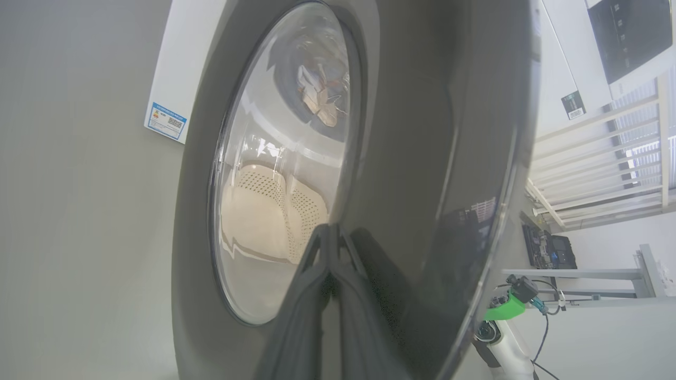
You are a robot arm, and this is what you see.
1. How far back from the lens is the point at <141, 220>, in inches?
Roughly 21.3 inches.
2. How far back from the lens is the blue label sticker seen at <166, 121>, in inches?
Roughly 21.6 inches.
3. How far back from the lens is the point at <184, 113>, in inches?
Roughly 20.4 inches.
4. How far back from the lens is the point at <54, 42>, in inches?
Roughly 20.8 inches.
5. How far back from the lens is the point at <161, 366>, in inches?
Roughly 18.4 inches.
